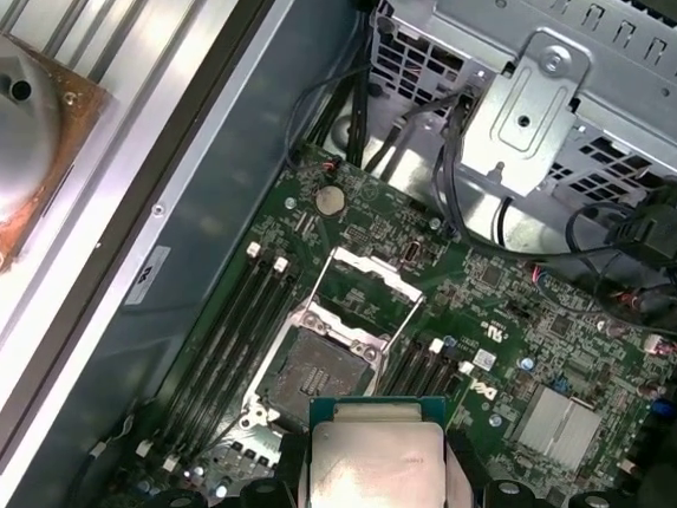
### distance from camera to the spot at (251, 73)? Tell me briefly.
The depth of the spot at (251, 73) is 18.1 centimetres.

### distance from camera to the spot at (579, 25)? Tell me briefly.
The depth of the spot at (579, 25) is 24.9 centimetres.

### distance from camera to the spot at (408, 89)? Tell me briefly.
The depth of the spot at (408, 89) is 32.5 centimetres.

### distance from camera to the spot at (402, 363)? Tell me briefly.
The depth of the spot at (402, 363) is 31.2 centimetres.

